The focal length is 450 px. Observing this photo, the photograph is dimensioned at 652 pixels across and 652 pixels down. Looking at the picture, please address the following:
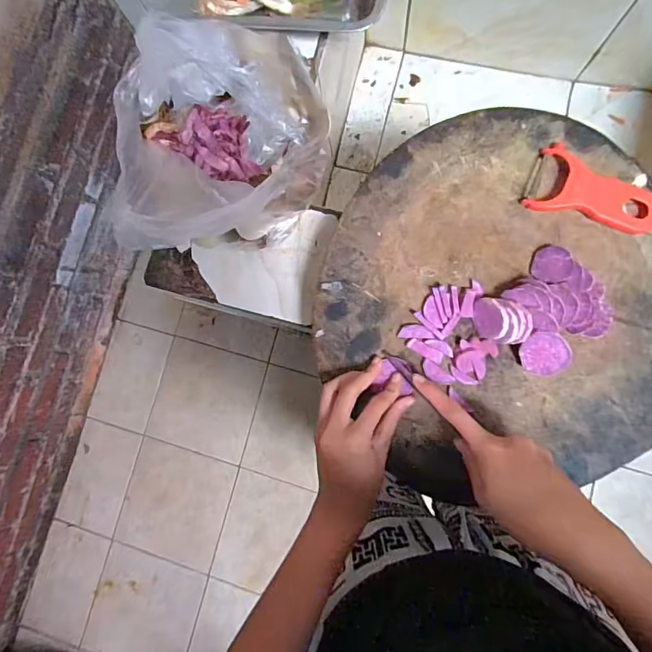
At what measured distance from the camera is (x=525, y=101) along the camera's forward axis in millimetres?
764

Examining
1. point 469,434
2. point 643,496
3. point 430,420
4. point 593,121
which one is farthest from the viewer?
point 643,496

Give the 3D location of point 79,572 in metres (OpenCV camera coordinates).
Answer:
(-0.691, 0.683, 1.292)

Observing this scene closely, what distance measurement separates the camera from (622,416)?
0.407 meters

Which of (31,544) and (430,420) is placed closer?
(430,420)

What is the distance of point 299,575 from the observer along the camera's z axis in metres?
0.389

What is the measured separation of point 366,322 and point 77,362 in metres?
1.041

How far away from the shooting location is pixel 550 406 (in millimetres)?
414

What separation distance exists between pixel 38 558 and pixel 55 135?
1.109m

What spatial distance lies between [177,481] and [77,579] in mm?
393

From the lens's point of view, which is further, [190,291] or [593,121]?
[593,121]

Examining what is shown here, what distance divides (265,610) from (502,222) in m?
0.393

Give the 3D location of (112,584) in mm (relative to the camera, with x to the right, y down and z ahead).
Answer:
(-579, 694, 1256)

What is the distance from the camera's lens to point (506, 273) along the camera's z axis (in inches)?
16.61

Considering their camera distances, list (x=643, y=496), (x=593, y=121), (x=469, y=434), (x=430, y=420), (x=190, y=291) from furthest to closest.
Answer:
1. (x=643, y=496)
2. (x=593, y=121)
3. (x=190, y=291)
4. (x=430, y=420)
5. (x=469, y=434)

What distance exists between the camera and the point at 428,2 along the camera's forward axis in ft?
2.145

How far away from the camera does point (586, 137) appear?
1.380 ft

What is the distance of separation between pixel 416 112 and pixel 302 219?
427mm

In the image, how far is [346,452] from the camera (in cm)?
37.4

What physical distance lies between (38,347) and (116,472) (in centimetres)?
45.6

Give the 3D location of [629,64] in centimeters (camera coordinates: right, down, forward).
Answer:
(47.2, -41.0, 68.0)

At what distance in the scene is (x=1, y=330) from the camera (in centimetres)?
92.0

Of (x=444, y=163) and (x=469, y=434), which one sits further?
(x=444, y=163)
